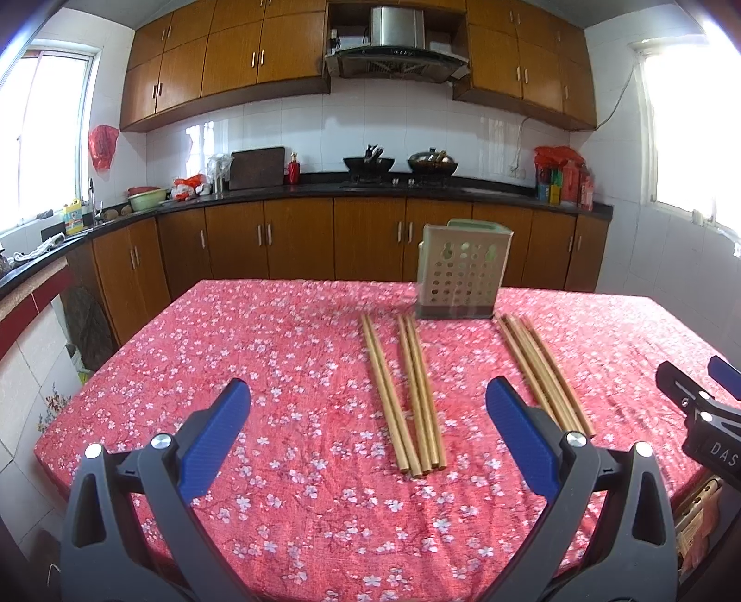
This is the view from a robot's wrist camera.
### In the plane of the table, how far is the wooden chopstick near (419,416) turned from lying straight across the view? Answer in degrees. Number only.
90

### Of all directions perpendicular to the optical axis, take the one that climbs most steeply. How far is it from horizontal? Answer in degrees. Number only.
65

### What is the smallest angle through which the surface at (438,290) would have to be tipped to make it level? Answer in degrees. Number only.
89

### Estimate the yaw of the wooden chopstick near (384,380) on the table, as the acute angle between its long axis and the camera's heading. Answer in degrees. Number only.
10

